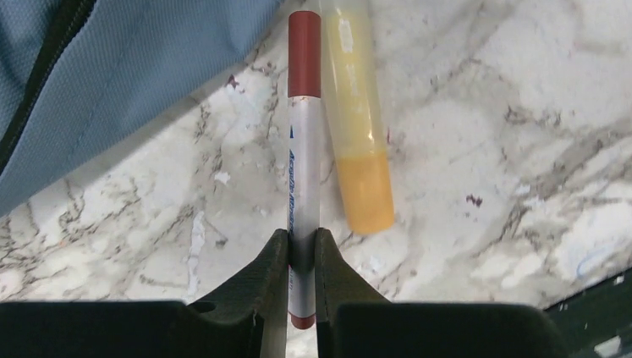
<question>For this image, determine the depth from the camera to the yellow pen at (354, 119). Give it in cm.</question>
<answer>roughly 16.2 centimetres</answer>
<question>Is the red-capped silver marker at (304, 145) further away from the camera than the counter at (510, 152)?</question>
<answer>no</answer>
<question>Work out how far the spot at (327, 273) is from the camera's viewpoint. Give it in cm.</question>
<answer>roughly 9.5 centimetres</answer>
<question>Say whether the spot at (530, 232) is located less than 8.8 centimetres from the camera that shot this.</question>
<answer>no</answer>
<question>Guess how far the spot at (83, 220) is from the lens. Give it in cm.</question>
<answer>roughly 19.0 centimetres</answer>
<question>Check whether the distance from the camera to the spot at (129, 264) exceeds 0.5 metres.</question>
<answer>no</answer>
